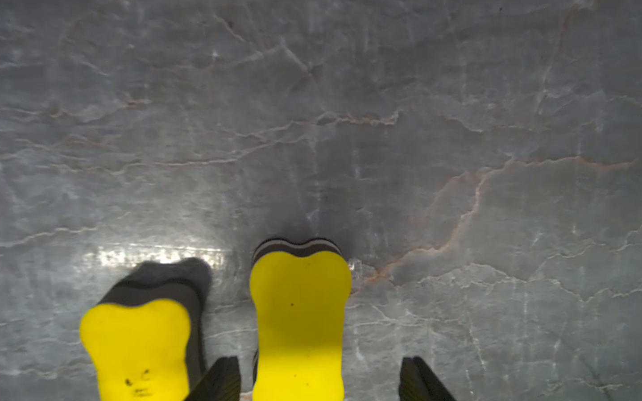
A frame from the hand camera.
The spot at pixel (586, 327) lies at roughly 169 mm from the camera.
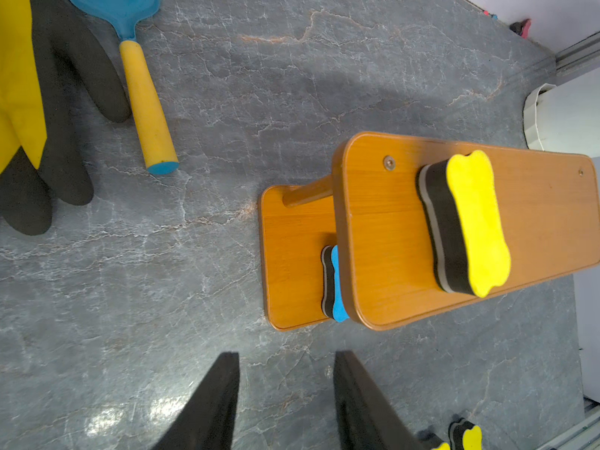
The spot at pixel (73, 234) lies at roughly 183 mm from the camera.
